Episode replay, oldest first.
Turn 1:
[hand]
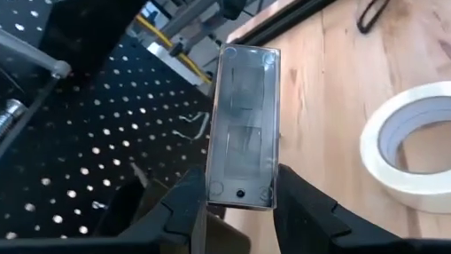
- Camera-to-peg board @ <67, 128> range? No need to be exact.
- Around 29 cm.
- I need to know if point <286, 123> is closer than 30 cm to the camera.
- No.
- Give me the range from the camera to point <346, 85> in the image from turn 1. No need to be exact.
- Around 40 cm.
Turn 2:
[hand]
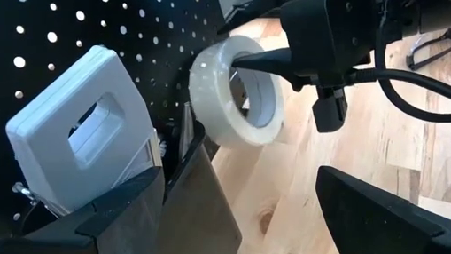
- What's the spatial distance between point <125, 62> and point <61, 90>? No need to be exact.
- Around 16 cm.
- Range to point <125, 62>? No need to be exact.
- Around 22 cm.
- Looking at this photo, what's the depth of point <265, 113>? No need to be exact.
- Around 30 cm.
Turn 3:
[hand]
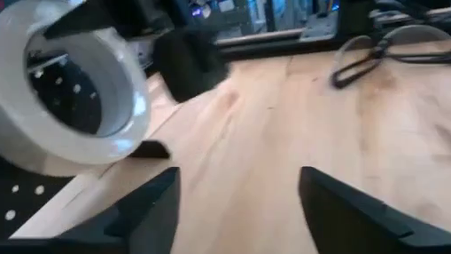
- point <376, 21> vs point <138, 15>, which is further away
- Point <376, 21>.
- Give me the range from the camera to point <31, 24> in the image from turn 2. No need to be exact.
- Around 16 cm.
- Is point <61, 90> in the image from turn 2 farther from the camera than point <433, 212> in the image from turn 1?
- No.
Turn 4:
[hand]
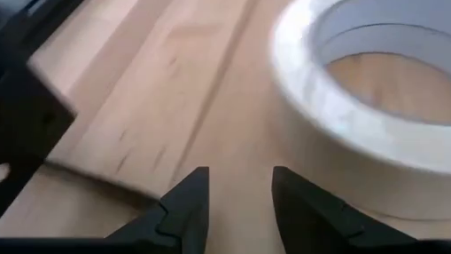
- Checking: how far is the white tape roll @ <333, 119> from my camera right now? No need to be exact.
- Around 10 cm.
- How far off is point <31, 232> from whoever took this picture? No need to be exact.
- Around 12 cm.
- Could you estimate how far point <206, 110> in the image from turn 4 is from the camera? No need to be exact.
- Around 16 cm.
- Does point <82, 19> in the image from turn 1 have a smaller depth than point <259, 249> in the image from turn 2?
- Yes.
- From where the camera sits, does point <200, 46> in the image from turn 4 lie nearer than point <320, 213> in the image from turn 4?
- No.
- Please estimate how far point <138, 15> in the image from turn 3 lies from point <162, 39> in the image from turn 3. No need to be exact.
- Around 3 cm.
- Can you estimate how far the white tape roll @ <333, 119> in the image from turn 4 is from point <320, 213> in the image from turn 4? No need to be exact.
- Around 4 cm.
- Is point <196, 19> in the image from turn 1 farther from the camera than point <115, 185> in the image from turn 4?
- Yes.
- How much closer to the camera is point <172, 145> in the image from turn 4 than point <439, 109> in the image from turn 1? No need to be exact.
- 13 cm.
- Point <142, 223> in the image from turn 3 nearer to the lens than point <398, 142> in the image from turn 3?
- Yes.
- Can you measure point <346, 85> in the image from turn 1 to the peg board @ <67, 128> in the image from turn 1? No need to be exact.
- Around 36 cm.
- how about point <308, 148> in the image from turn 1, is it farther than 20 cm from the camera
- Yes.
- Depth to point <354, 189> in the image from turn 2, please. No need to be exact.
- Around 8 cm.
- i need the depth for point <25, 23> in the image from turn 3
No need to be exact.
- Around 17 cm.
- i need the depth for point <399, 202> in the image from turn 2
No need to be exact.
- Around 8 cm.
